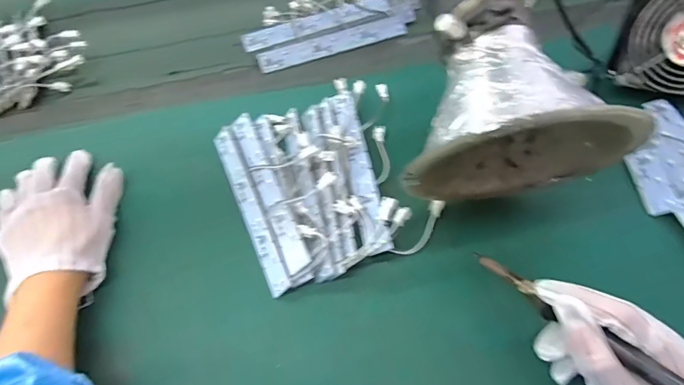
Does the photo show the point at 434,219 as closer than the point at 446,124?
No

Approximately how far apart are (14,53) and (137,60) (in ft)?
0.517

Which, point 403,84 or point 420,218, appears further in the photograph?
point 403,84

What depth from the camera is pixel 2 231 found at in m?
0.368

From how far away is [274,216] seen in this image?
38.7 cm

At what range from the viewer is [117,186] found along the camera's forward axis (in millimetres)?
423

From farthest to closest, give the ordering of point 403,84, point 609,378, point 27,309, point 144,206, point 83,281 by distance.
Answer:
point 403,84
point 144,206
point 83,281
point 27,309
point 609,378

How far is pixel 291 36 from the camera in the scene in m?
0.522

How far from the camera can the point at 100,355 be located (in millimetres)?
328

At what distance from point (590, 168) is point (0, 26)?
75.6 cm

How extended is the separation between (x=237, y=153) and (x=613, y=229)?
38.2cm

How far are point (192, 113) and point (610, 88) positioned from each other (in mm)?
474

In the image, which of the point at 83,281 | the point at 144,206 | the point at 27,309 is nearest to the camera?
the point at 27,309

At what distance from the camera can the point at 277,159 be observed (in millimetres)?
423

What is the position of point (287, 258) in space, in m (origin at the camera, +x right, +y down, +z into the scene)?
(-0.049, 0.059, 0.365)

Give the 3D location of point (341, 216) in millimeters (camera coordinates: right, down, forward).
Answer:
(0, 23, 383)

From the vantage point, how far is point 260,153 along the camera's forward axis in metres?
0.424

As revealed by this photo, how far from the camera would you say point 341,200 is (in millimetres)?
390

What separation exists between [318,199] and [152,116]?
24.2 centimetres

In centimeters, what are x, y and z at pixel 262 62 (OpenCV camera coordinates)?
(-10.1, -16.4, 51.8)

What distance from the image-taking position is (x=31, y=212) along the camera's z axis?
1.202ft

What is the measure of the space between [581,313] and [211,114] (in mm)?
424

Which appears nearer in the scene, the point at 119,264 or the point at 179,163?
the point at 119,264
